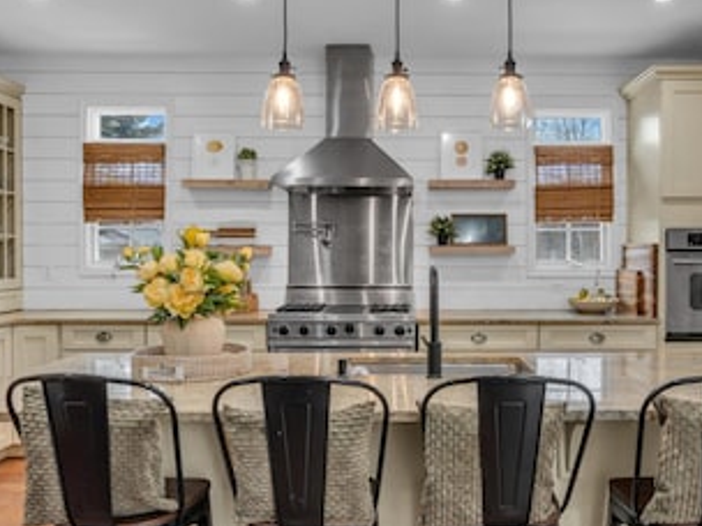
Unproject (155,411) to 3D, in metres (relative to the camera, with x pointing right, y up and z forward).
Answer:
(-0.47, -0.37, 2.07)

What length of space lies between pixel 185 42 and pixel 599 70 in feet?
9.04

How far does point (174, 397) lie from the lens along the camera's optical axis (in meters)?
2.33

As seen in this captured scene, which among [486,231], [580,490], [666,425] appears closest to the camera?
[666,425]

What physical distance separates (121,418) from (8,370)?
3.49 metres

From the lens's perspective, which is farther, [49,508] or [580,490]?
[580,490]

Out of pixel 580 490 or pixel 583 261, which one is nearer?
pixel 580 490

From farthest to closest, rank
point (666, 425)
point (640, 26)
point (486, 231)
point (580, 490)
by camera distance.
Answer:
point (486, 231) → point (640, 26) → point (580, 490) → point (666, 425)

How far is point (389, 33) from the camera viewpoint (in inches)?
197

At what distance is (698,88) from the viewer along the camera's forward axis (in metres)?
4.78

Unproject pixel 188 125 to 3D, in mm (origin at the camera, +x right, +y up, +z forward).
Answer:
(-1098, 940, 5720)

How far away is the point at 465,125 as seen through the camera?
559 cm

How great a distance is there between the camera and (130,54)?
5.66 meters

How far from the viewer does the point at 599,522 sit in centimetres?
249

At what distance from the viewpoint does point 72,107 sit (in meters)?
5.77

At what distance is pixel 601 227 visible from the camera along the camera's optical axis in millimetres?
5603

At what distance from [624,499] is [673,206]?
304cm

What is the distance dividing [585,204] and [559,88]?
81cm

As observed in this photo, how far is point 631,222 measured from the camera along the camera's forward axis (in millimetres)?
5464

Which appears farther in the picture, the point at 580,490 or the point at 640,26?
the point at 640,26

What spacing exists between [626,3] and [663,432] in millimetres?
2999

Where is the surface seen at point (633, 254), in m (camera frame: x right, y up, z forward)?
(1.87, 0.05, 5.28)

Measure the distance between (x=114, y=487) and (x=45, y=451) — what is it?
191mm
